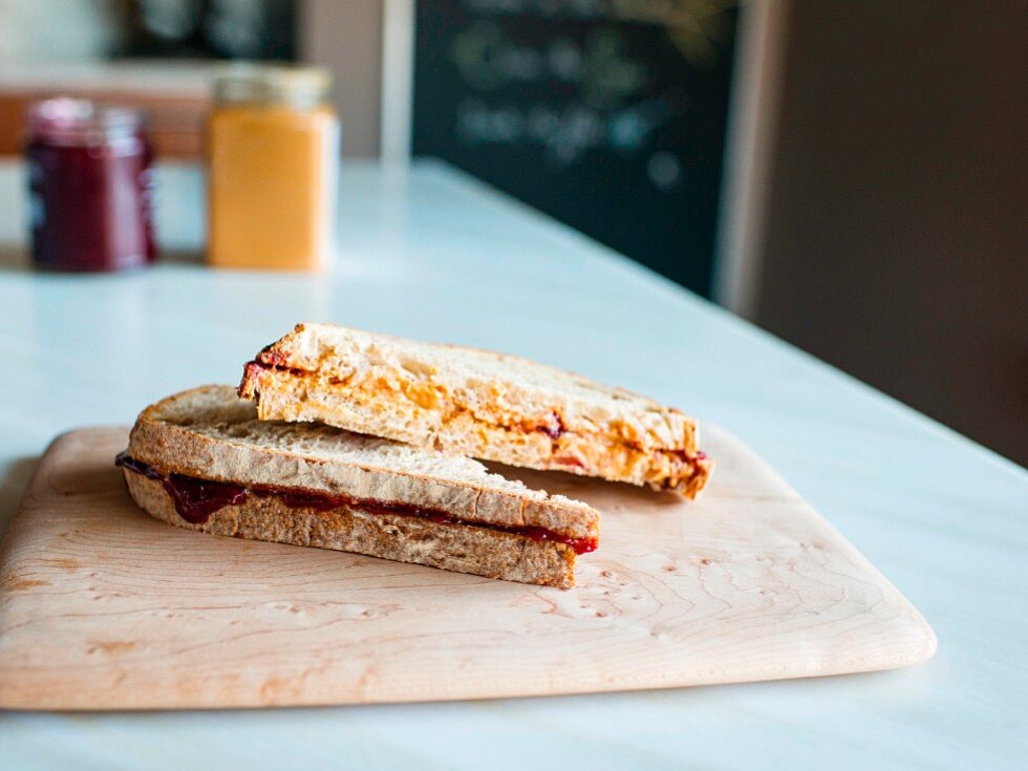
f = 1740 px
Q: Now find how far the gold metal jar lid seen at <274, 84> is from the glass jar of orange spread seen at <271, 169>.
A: 4.5 centimeters
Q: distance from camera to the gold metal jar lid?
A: 93.0 centimeters
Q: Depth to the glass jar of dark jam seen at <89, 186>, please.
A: 91.3 centimeters
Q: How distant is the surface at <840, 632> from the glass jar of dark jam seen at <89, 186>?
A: 50.7 centimeters
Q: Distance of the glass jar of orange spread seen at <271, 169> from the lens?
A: 93.6 centimeters
